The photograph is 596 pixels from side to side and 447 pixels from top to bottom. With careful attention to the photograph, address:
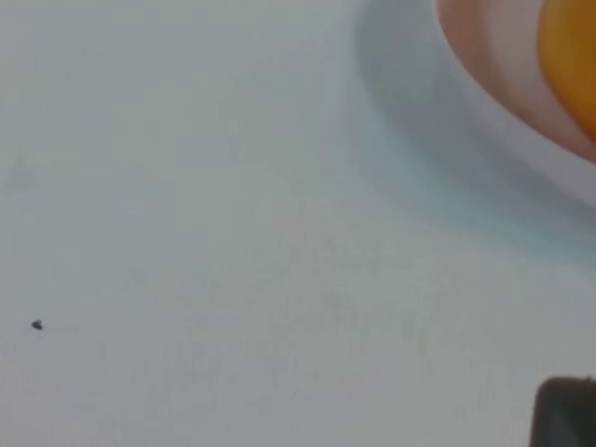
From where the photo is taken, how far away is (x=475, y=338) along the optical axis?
29.2cm

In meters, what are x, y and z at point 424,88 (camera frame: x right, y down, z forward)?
(0.037, -0.040, 0.363)

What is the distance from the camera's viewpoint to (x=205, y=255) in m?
0.308

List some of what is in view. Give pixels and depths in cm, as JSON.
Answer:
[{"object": "pink plate", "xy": [495, 50], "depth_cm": 37.4}]

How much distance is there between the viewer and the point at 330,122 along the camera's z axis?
350 mm

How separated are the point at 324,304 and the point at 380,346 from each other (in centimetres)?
1.8

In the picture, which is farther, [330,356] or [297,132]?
[297,132]

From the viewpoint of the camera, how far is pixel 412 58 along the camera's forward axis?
1.227ft

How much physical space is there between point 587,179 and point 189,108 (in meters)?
0.114

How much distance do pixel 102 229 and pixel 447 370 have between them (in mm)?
96

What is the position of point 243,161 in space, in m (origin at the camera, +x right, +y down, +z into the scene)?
(-0.015, -0.017, 0.336)

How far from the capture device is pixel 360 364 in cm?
28.4

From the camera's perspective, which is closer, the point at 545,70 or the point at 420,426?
the point at 420,426

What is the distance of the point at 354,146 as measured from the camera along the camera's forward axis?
1.124 feet

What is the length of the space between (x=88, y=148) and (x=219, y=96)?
0.146 feet

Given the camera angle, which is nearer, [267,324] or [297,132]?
[267,324]

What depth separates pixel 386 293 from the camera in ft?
0.989

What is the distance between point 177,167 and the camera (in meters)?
0.332
